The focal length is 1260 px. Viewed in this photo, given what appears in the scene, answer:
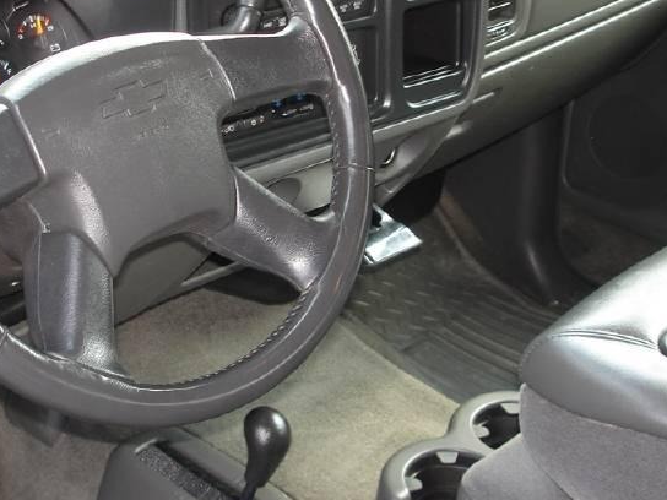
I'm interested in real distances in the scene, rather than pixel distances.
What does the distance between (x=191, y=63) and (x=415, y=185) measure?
1.62m

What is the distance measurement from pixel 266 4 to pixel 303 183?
30 cm

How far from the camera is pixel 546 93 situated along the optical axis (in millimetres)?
2598

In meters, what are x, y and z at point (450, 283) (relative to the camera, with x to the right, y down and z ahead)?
(0.26, 0.08, 2.87)

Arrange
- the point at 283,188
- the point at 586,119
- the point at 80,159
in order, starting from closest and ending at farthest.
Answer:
the point at 80,159
the point at 283,188
the point at 586,119

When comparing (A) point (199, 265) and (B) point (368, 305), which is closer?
(A) point (199, 265)

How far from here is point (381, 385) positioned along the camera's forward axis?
2448mm

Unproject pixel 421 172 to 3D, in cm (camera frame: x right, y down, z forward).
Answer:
(16, -15, 238)

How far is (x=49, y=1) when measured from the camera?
1.51 metres

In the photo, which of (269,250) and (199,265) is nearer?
(269,250)

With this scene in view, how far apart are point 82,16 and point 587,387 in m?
0.76

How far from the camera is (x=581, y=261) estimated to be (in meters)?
2.99

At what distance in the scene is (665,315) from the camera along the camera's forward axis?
4.50 feet

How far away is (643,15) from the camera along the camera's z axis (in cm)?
266

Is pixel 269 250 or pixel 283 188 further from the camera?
pixel 283 188

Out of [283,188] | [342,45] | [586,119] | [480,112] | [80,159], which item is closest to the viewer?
[80,159]

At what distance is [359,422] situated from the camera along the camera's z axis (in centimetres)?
233

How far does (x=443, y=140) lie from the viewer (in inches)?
86.1

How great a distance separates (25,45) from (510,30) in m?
1.00

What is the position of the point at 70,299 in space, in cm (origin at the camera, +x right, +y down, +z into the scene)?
(-25, 5, 117)

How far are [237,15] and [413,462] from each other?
78 centimetres

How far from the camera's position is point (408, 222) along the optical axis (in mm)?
2923

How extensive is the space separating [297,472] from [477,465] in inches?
29.2
